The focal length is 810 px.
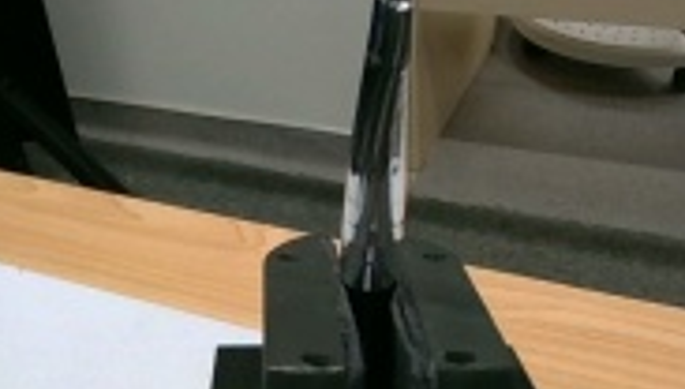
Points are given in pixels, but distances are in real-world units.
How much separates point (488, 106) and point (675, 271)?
1.965ft

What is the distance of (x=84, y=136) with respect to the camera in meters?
1.750

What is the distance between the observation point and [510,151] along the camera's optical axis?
1626 mm

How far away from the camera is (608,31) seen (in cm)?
173.5

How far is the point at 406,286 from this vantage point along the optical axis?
9.7cm

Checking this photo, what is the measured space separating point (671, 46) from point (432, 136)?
0.515 meters

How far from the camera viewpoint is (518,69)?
190.6 cm

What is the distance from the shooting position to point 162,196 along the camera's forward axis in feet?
5.086

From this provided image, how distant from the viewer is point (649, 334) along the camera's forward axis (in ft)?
1.206

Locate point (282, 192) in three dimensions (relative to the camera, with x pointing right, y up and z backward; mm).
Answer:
(-115, 2, -1534)

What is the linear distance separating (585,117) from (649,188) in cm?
26.7

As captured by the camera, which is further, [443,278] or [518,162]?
[518,162]

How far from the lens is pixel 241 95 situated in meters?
1.578

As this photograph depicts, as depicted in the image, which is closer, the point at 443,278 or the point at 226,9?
the point at 443,278

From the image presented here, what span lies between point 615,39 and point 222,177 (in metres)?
0.844

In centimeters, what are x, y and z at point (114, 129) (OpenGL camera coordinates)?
(-49.6, 14.1, -174.5)

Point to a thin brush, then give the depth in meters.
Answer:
[383, 87], 0.095 meters

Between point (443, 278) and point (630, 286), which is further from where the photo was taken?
point (630, 286)
